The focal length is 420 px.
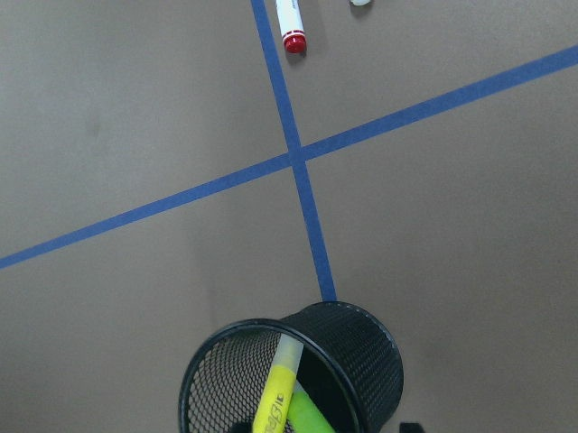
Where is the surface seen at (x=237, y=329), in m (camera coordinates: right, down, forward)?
(-0.023, 0.051, 0.186)

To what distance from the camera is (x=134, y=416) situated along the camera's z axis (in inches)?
12.93

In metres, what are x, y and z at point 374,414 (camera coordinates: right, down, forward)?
(0.038, 0.089, 0.186)

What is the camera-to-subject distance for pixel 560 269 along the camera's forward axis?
0.217 meters

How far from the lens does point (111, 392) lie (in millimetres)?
340

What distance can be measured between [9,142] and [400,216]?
15.45 inches

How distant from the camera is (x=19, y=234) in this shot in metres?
0.401

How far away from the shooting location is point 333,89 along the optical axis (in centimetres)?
27.6

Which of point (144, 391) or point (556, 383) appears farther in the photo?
point (144, 391)

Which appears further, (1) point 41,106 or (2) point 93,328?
(1) point 41,106

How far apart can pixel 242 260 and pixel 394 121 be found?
0.139 m

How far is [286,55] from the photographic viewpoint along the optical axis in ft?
0.958

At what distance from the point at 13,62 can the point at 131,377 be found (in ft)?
1.112

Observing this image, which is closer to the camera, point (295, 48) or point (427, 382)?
point (427, 382)

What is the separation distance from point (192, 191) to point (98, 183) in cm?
10.1

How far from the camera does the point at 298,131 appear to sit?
0.934ft

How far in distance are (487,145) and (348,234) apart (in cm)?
9.6

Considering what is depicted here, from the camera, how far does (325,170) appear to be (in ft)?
0.901

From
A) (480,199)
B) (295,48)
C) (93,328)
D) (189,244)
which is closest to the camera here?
(480,199)

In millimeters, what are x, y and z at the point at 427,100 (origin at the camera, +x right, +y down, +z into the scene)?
(83, -69, 250)

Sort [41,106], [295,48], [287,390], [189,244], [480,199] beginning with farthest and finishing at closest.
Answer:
[41,106], [189,244], [295,48], [480,199], [287,390]

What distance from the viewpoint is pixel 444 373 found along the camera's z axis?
0.237 metres

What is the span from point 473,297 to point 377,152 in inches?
4.01
